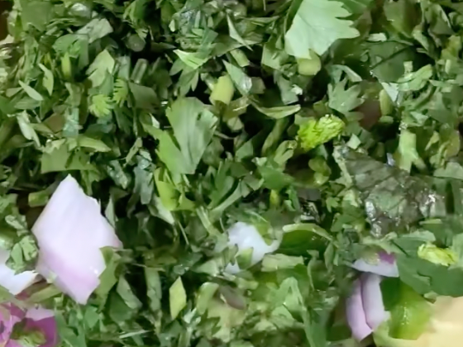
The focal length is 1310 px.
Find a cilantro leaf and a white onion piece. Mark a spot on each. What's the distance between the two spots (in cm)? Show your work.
Cilantro leaf: pixel (324, 12), depth: about 21.5 cm
White onion piece: pixel (73, 240), depth: about 21.3 cm
Gap in the image plane: about 5.5 cm
Depth gap = 21.5 - 21.3 = 0.2 cm
Straight-line distance = sqrt(gap in the image plane^2 + depth gap^2) = sqrt(5.5^2 + 0.2^2) = 5.5 cm
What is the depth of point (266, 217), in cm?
21.3
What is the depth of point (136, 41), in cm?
22.1
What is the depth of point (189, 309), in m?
0.216
